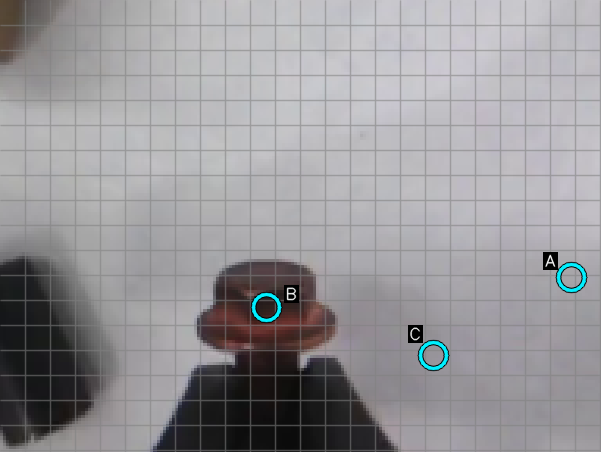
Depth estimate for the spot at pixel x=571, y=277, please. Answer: About 168 mm.
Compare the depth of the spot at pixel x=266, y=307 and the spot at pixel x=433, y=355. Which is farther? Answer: The spot at pixel x=433, y=355.
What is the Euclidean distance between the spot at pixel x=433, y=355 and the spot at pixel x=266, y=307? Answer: About 80 mm.
